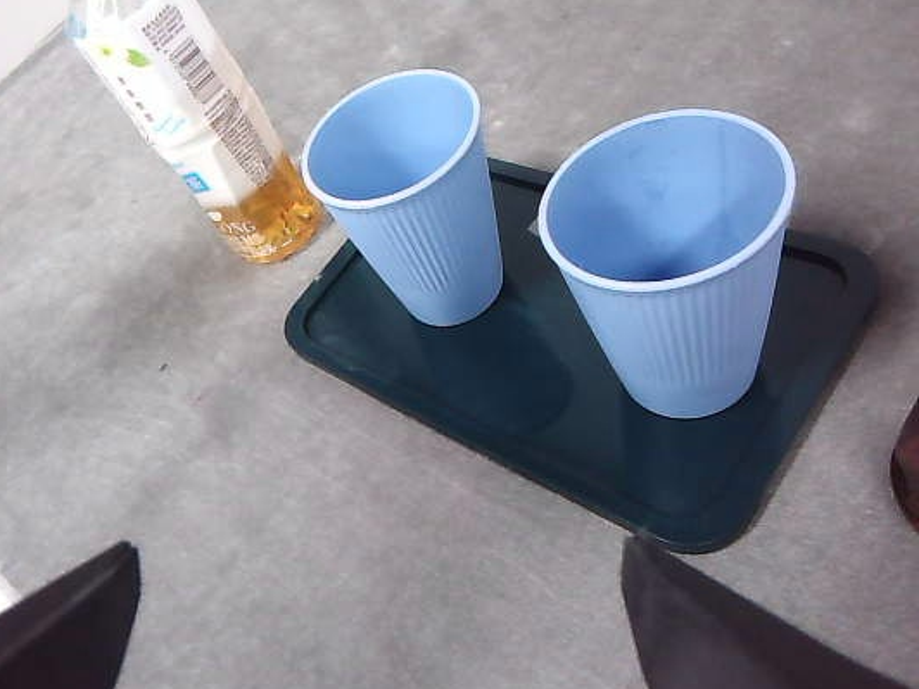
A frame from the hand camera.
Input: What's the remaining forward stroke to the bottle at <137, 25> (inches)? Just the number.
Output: 11.0
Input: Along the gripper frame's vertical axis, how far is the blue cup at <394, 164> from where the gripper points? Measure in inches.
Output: up: 1.2
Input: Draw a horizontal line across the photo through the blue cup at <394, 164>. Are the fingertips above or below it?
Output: below
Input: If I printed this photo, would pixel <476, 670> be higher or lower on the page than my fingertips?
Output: lower
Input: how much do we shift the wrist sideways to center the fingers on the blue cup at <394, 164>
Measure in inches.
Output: right: 0.3
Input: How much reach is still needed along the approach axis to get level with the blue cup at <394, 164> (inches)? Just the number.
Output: 11.6
